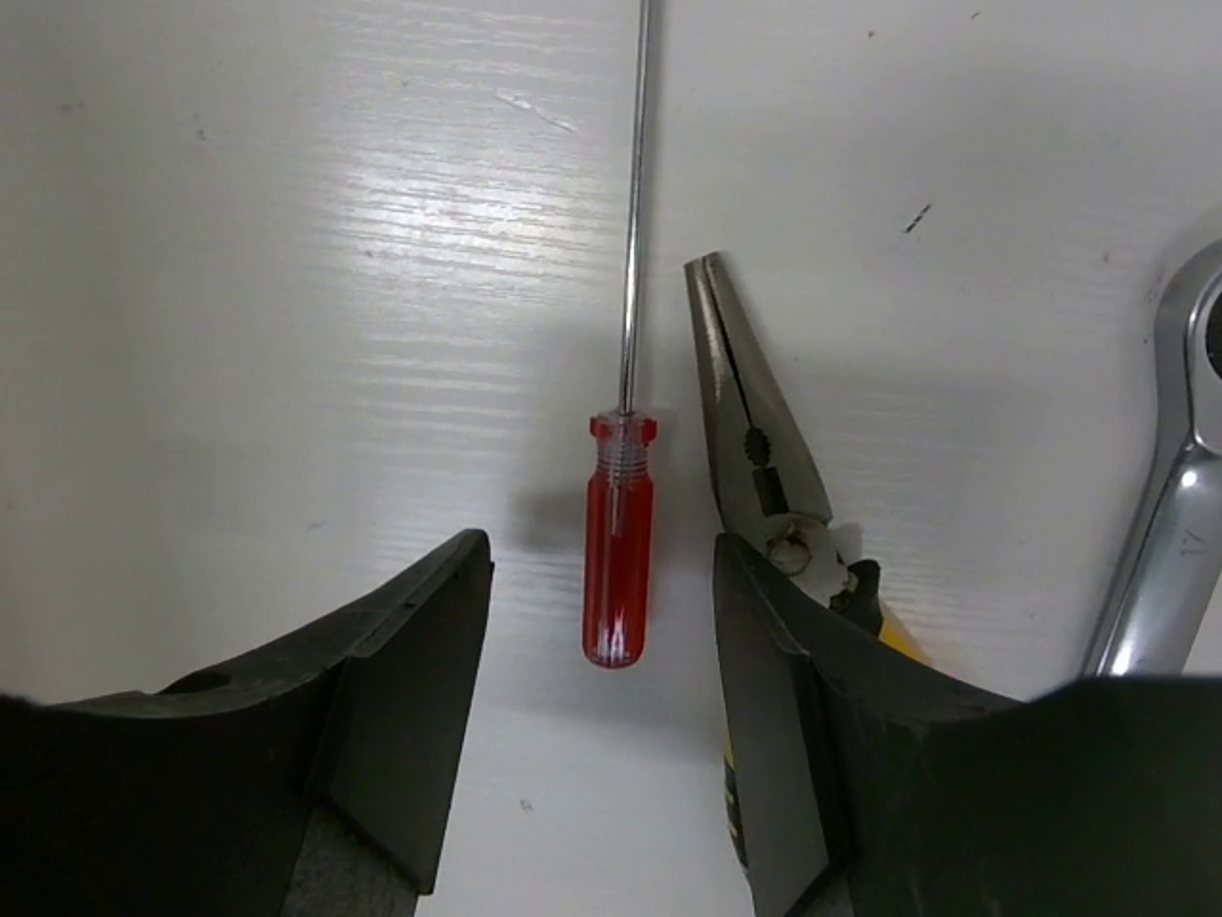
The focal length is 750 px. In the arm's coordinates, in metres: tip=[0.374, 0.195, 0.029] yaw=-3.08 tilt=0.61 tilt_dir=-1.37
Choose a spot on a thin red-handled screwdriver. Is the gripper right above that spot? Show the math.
Thin red-handled screwdriver: pixel (619, 564)
Going straight down, the gripper lands at: (600, 544)
Gap right in the image: about 0.004 m
Gap up in the image: about -0.004 m
Image right, in the arm's axes = (cos(yaw), sin(yaw)) = (cos(-3.08), sin(-3.08)) = (-0.998, -0.062)
Image up, in the arm's axes = (-sin(yaw), cos(yaw)) = (0.062, -0.998)
Move = gap right * image right + gap up * image up = 0.004 * (-0.998, -0.062) + (-0.004) * (0.062, -0.998) = (-0.004, 0.004) m
Goal = tip + move = (0.374, 0.195) + (-0.004, 0.004) = (0.370, 0.199) m
Length of the move = sqrt((-0.004)^2 + 0.004^2) = 0.006 m
Lined up (within 0.02 m)? 0.006 < 0.02, so yes
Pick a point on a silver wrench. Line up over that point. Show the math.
Silver wrench: pixel (1161, 535)
Going straight down, the gripper lands at: (600, 544)
Gap right in the image: about 0.113 m
Gap up in the image: about 0.002 m
Image right, in the arm's axes = (cos(yaw), sin(yaw)) = (cos(-3.08), sin(-3.08)) = (-0.998, -0.062)
Image up, in the arm's axes = (-sin(yaw), cos(yaw)) = (0.062, -0.998)
Move = gap right * image right + gap up * image up = 0.113 * (-0.998, -0.062) + 0.002 * (0.062, -0.998) = (-0.113, -0.009) m
Goal = tip + move = (0.374, 0.195) + (-0.113, -0.009) = (0.261, 0.186) m
Length of the move = sqrt((-0.113)^2 + (-0.009)^2) = 0.113 m
Lined up already (within 0.02 m)? 0.113 >= 0.02, so no
